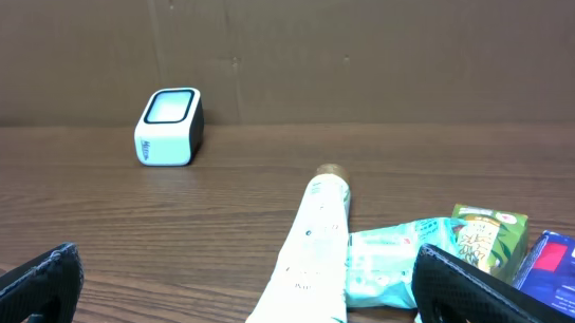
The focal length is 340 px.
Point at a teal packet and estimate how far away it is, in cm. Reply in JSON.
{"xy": [383, 248], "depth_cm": 29.5}
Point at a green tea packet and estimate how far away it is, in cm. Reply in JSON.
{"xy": [494, 233], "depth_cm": 26.4}
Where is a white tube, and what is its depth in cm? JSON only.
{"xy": [301, 302], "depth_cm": 25.6}
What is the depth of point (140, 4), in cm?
61.0
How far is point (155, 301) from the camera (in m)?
0.31
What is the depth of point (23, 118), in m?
0.80
